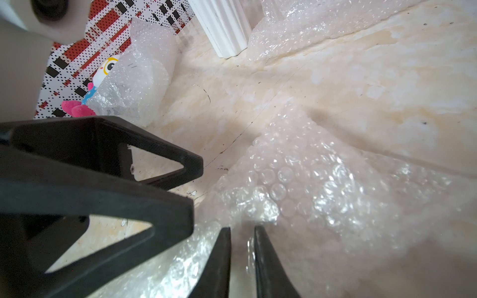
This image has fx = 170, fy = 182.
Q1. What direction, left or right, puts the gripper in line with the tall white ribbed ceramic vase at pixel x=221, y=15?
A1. Left, that's it.

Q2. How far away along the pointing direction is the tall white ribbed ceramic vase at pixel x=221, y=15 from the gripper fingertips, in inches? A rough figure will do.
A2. Roughly 11 inches ahead of the tips.

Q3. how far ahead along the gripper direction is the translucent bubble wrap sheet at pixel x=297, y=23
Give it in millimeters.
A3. Approx. 207 millimeters.

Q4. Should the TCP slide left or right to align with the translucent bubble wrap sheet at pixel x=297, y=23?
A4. I'm going with right.

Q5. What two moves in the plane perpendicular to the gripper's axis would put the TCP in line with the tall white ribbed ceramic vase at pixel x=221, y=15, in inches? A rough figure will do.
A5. It's 1 inch left and 6 inches up in the gripper's frame.

